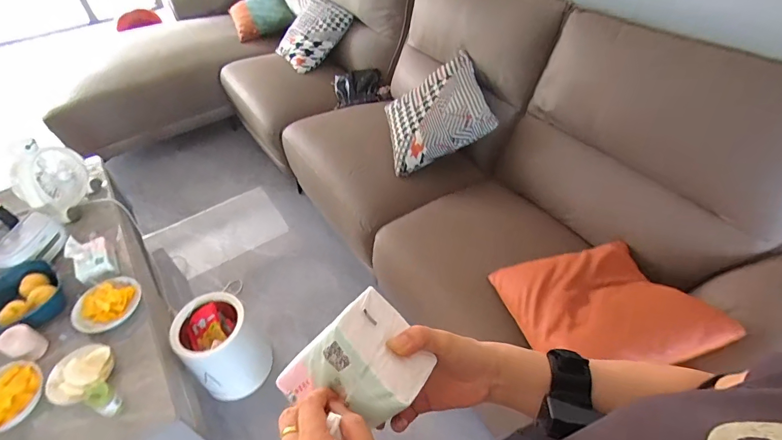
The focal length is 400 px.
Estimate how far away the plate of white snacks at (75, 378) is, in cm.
102.0
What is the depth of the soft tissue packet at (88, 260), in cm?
122.0
